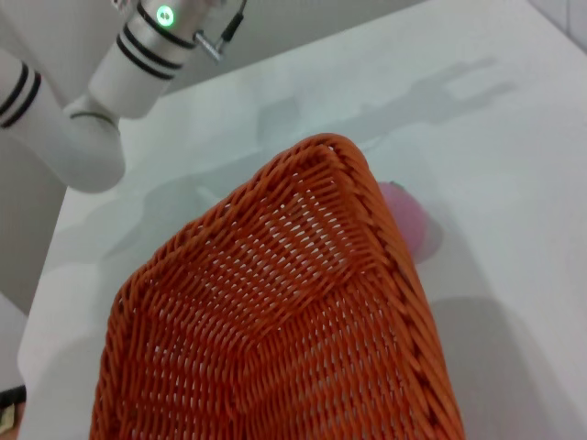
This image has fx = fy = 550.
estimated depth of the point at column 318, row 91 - 715 millimetres
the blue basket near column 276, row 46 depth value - blue basket not found
